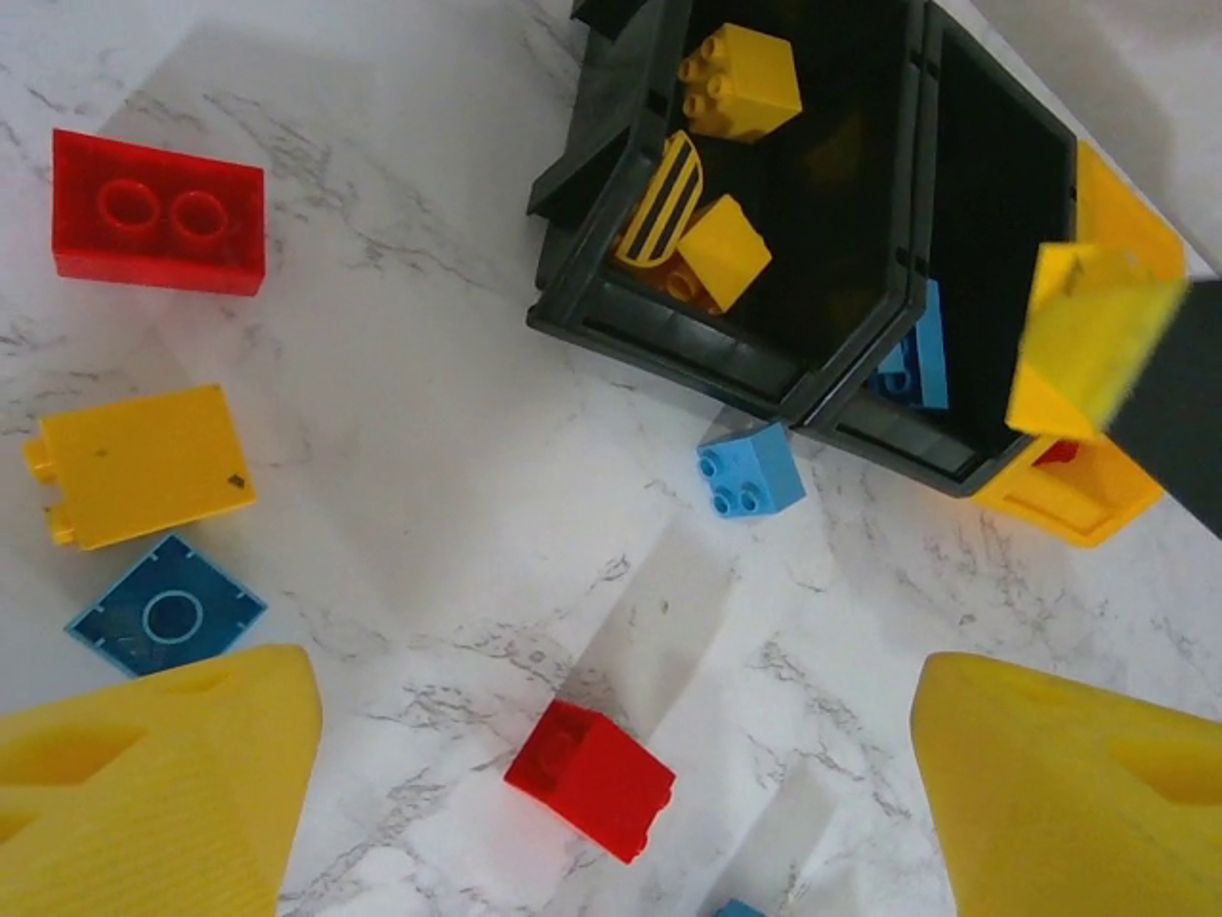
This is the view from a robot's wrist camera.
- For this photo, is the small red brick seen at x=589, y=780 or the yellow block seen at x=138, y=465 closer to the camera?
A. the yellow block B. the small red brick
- A
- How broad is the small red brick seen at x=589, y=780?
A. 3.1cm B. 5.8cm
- A
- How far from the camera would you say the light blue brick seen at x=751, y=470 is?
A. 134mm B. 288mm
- B
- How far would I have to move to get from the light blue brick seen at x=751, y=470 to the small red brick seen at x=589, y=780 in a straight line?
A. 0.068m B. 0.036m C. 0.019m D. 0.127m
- D
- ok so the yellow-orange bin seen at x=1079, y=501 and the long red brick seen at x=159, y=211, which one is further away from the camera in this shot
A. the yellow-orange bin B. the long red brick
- A
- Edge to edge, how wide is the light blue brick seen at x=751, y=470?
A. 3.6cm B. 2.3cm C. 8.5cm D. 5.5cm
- A
